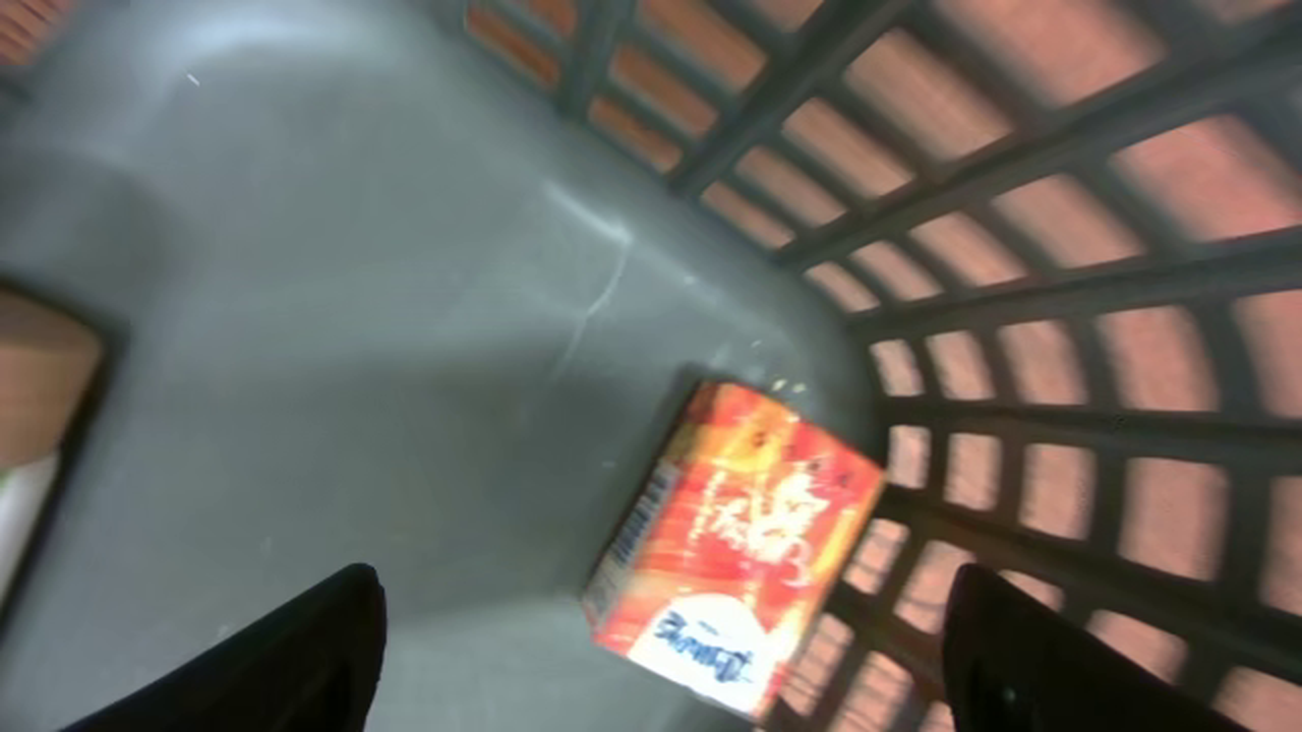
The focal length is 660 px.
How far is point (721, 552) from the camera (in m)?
0.170
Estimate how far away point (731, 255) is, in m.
0.186
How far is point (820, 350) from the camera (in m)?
0.195
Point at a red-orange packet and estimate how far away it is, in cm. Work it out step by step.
Position in the image: (721, 562)
Edges: (663, 675), (797, 417)
Span in the image = √((797 − 663)² + (675 − 417)²) = 291 px
True span ≈ 7.4 cm
Distance = focal length × true span / span in the image = 660 × 7.4 / 291 = 16.8 cm
